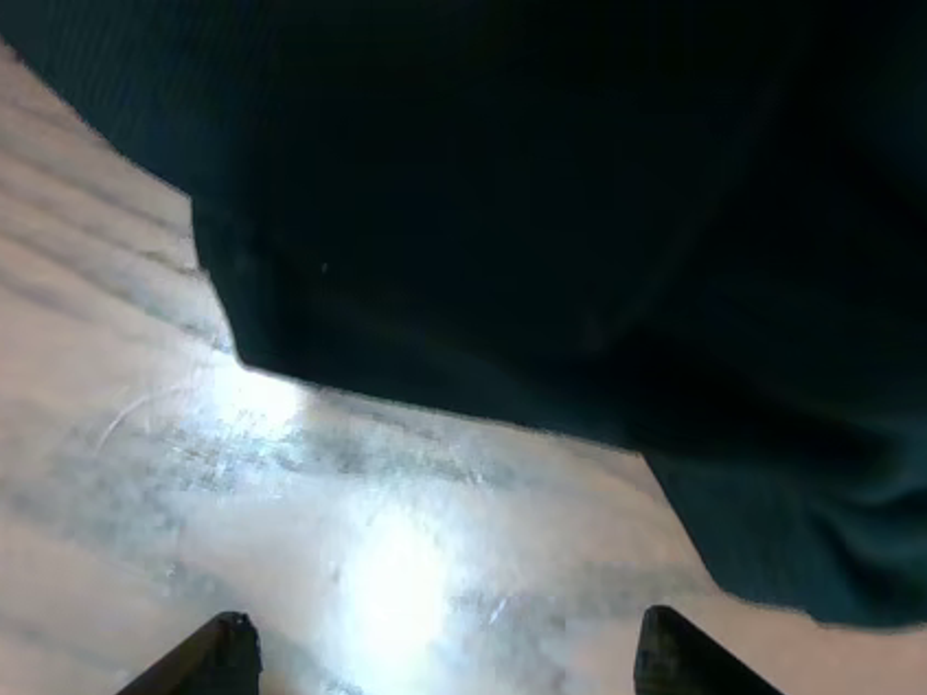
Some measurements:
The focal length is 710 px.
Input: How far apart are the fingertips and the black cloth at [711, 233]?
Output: My estimate: 3.2 inches.
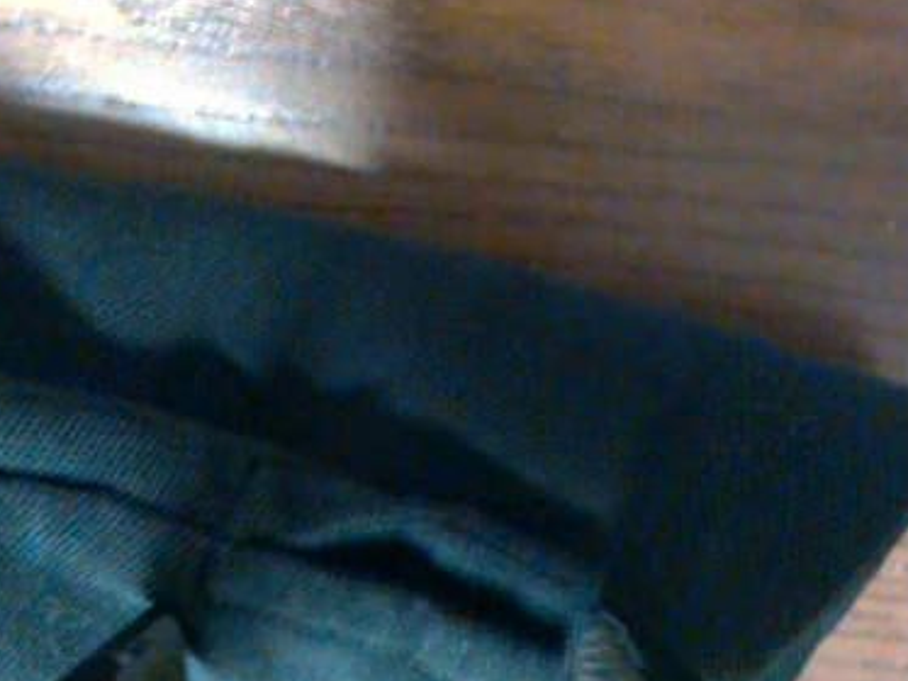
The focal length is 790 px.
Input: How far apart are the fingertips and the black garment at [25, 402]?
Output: My estimate: 2.0 inches.
